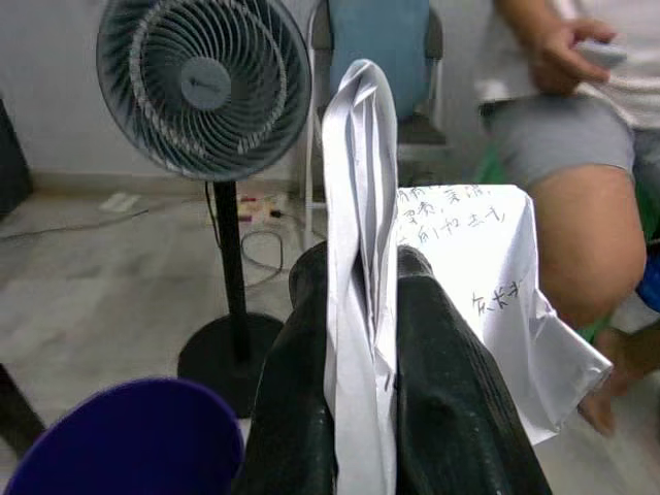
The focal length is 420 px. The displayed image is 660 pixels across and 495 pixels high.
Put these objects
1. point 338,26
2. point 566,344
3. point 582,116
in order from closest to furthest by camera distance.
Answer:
point 566,344
point 582,116
point 338,26

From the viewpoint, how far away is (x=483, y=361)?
0.061m

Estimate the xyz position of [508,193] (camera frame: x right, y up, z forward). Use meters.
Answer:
(0.057, 0.016, 0.134)

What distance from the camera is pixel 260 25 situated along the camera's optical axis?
0.512 meters

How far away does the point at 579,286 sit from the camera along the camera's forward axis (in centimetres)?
51.7

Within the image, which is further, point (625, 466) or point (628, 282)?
point (625, 466)

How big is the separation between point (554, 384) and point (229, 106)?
51.8cm

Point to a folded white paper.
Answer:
(356, 227)

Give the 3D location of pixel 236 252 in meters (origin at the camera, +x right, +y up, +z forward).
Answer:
(-0.183, -0.015, 0.816)

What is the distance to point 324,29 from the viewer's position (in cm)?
124.5

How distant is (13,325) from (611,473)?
1415mm

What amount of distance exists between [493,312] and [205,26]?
51.7 centimetres

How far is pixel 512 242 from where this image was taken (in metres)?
0.131

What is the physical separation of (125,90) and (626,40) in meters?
0.710

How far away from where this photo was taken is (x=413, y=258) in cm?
8.0

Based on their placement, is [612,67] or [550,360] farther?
[612,67]

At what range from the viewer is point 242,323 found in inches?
36.08

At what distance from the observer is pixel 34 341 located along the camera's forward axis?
1.004 metres
